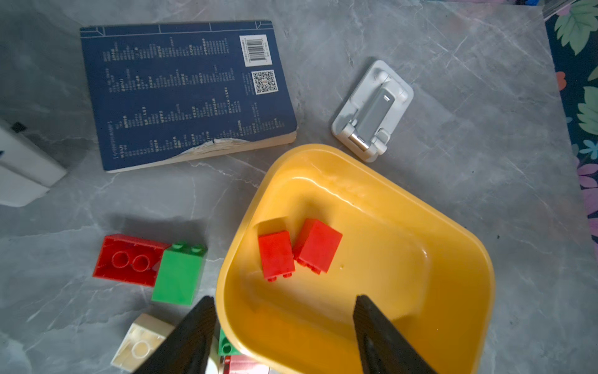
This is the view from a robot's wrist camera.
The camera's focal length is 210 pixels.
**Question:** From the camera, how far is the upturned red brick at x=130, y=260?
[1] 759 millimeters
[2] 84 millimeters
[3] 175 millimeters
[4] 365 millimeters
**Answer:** [3] 175 millimeters

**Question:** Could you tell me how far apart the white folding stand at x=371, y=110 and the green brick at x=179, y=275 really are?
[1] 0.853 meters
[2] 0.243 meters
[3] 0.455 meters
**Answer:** [2] 0.243 meters

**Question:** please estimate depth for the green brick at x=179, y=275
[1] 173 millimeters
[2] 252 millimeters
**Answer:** [1] 173 millimeters

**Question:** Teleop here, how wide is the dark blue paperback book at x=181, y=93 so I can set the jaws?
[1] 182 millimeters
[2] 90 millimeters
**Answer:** [1] 182 millimeters

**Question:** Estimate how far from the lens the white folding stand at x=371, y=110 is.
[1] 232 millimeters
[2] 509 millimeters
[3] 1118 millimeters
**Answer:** [1] 232 millimeters

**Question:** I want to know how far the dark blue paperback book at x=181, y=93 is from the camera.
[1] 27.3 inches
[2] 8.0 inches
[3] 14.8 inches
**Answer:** [2] 8.0 inches

